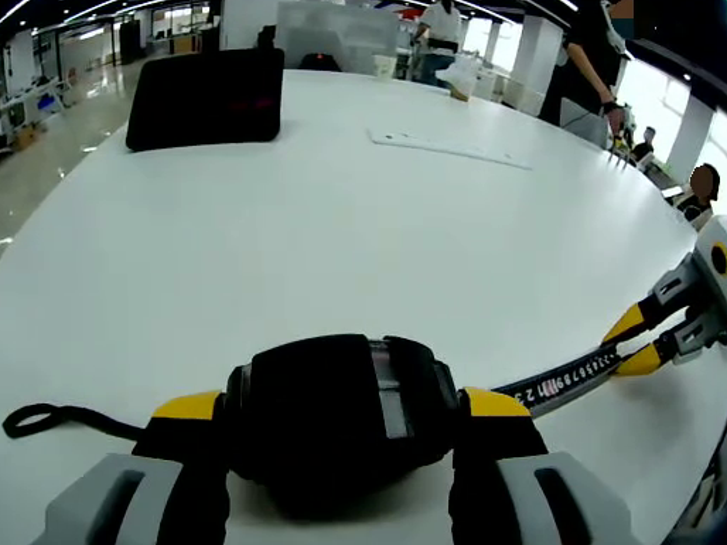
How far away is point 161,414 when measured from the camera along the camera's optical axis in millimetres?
73

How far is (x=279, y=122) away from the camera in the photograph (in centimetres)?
35.7

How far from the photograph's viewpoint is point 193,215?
24.2 centimetres

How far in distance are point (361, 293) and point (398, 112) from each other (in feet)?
1.613

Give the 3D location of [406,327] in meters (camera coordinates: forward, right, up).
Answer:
(0.200, 0.029, -0.038)

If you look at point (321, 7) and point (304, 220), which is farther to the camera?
point (321, 7)

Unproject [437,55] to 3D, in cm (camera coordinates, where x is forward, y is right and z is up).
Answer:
(191.2, 63.1, 174.2)

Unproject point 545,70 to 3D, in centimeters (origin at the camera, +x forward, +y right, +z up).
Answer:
(377.4, 340.6, 361.2)

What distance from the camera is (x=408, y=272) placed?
0.236m

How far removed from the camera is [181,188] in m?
0.269

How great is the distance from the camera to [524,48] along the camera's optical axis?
3.959 metres

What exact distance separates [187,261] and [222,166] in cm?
15.7

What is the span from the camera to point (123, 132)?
1.193 feet

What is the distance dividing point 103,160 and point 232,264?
1.085 feet

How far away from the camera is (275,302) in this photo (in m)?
0.196

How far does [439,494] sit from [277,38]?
1184mm

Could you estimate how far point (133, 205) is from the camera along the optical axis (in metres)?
0.240

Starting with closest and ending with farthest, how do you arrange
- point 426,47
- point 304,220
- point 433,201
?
point 304,220
point 433,201
point 426,47

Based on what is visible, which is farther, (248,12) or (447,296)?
(248,12)

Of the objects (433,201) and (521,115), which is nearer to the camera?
(433,201)

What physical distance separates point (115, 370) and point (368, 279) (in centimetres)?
19.2

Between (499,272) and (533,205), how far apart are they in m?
0.191

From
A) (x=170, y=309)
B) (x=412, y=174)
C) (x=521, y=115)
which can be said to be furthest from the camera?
(x=521, y=115)
